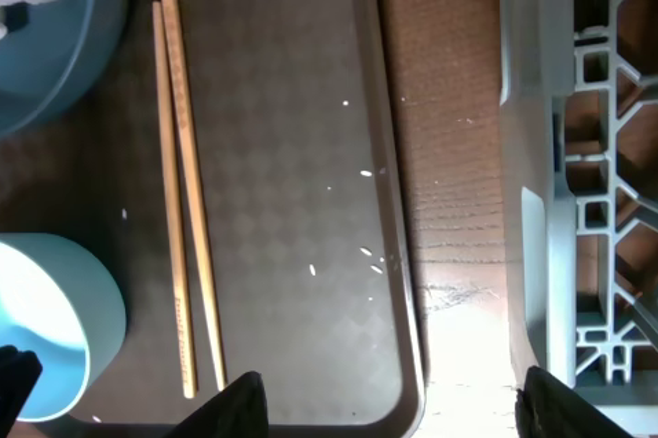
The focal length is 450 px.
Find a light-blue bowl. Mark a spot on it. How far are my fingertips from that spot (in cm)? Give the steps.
Where the fingertips would meet: at (384, 410), depth ~ 9.5 cm
Light-blue bowl: at (36, 302), depth ~ 30.3 cm
Forward = object depth - fingertip depth = 30.3 - 9.5 = 20.8 cm
Right of the fingertips ~ -23.9 cm
Down from the fingertips ~ 0.4 cm
Distance = sqrt(forward**2 + right**2 + down**2) = sqrt(20.8**2 + (-23.9)**2 + 0.4**2) = 31.7 cm
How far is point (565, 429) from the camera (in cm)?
6.9
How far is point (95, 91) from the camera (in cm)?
25.6
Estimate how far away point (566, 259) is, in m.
0.14
